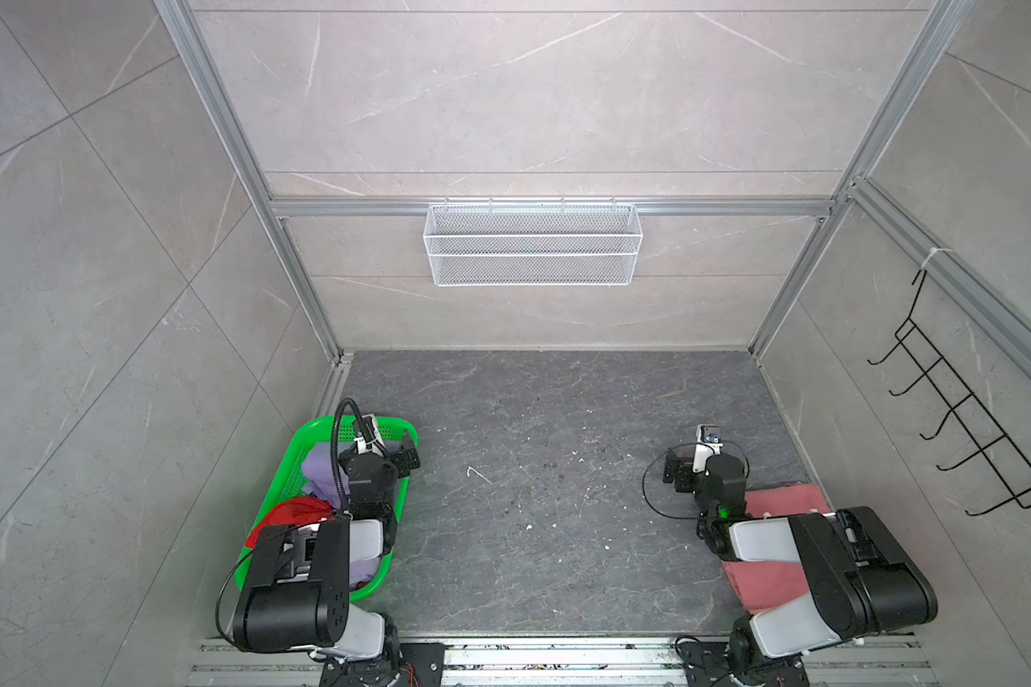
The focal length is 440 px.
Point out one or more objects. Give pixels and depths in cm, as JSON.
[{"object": "folded pink t-shirt", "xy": [758, 585], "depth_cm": 80.3}, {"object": "white wire mesh shelf", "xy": [563, 249], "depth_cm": 89.9}, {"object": "green plastic basket", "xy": [288, 477], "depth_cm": 90.1}, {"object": "red t-shirt in basket", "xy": [291, 512], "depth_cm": 82.1}, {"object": "aluminium rail base", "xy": [230, 686], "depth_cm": 74.2}]
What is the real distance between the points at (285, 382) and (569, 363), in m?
0.70
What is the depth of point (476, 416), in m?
1.09
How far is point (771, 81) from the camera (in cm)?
77.2
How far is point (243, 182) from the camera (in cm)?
87.0
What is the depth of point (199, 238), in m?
0.76
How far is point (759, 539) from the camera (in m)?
0.63
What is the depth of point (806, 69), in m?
0.76
